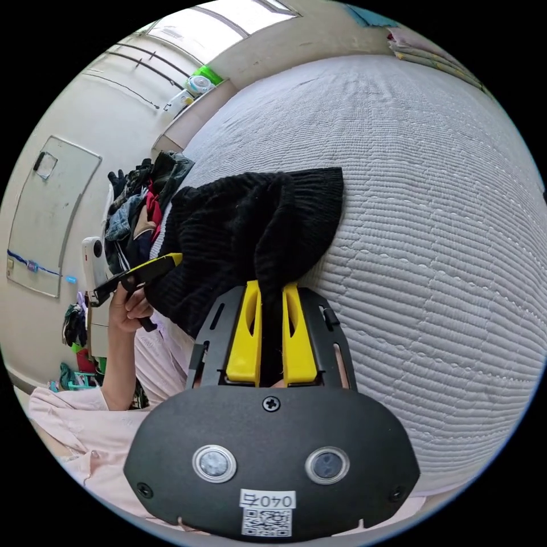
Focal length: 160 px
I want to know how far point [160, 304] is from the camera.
It's 177 millimeters away.
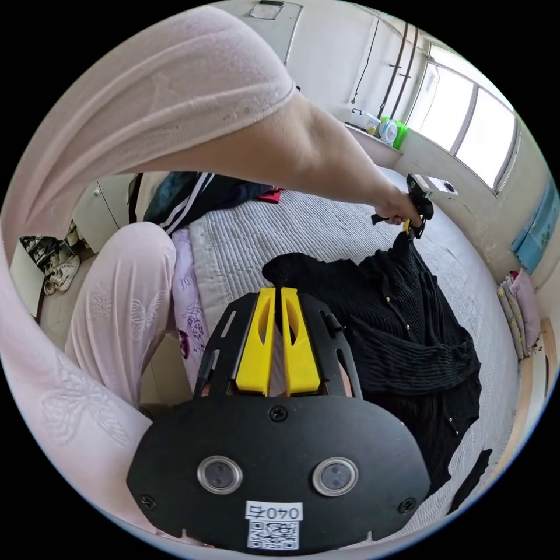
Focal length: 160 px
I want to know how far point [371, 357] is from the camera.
It's 159 millimeters away.
